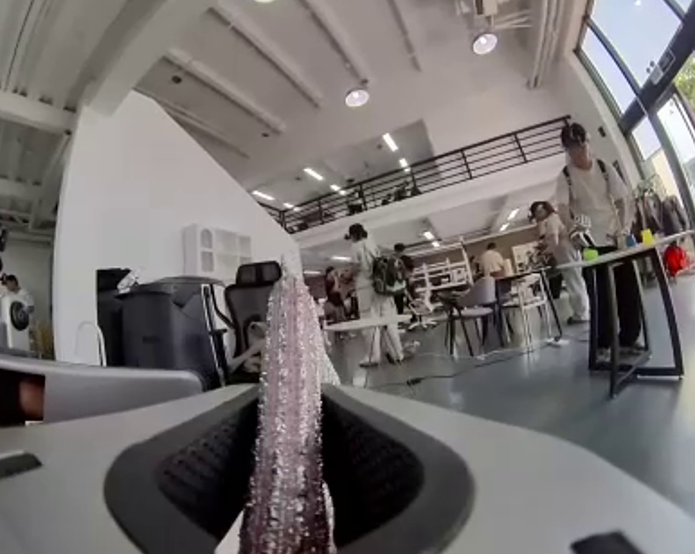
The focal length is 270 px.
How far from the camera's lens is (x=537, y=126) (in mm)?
4750

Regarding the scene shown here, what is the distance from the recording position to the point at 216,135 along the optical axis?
5.621 meters

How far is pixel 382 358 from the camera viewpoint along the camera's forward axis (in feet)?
10.661

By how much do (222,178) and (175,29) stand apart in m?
2.656

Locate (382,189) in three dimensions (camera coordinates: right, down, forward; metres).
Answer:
(0.907, -2.131, 6.504)

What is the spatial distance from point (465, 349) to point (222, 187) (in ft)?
12.102

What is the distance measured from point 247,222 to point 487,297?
322.2 centimetres

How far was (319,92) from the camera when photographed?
5.653 metres

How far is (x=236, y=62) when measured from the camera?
3.984 m

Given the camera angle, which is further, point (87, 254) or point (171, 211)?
point (171, 211)

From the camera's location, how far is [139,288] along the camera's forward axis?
1.264 m

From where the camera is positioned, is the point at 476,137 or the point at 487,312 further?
the point at 476,137

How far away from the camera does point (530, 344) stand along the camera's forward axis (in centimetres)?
256.1

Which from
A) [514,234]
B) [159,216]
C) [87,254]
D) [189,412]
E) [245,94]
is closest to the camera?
[189,412]

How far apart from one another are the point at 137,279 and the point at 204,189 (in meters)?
2.150

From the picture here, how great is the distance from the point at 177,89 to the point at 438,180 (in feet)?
19.638

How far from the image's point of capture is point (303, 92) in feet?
17.601

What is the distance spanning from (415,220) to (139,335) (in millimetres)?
5723

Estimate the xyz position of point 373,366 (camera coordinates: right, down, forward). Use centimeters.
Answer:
(30.1, 98.7, 300.9)

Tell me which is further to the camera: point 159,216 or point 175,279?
point 159,216

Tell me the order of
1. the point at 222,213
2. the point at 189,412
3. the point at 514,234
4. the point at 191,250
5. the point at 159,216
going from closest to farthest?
the point at 189,412
the point at 159,216
the point at 191,250
the point at 222,213
the point at 514,234

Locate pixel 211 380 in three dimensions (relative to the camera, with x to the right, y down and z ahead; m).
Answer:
(-0.786, 0.642, 1.456)

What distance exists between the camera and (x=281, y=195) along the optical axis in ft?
22.665
